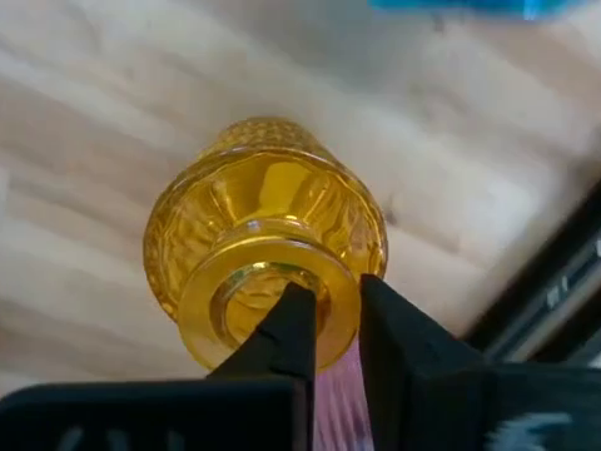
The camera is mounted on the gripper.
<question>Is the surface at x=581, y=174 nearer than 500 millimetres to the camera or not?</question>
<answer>yes</answer>
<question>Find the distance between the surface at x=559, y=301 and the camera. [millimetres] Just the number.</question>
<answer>229</answer>
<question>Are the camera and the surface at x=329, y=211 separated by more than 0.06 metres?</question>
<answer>yes</answer>
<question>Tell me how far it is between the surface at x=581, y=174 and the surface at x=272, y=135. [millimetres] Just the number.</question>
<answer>172</answer>
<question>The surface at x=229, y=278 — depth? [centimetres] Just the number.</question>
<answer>10.0</answer>
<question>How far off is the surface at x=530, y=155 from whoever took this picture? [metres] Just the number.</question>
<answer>0.201</answer>
